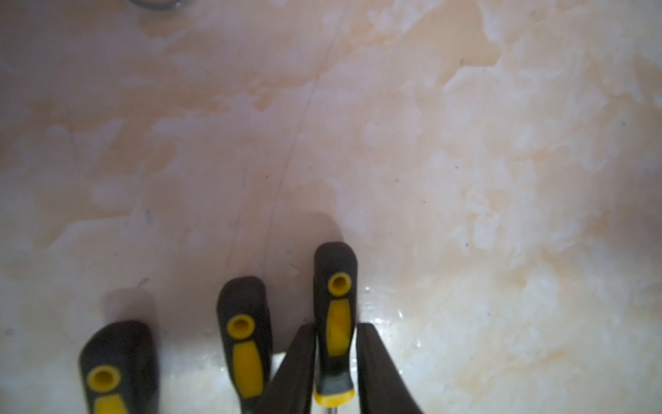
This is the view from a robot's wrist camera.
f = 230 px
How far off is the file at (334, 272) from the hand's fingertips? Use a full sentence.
Distance from the claw tips to the file at (334, 272) is estimated at 3.3 cm.
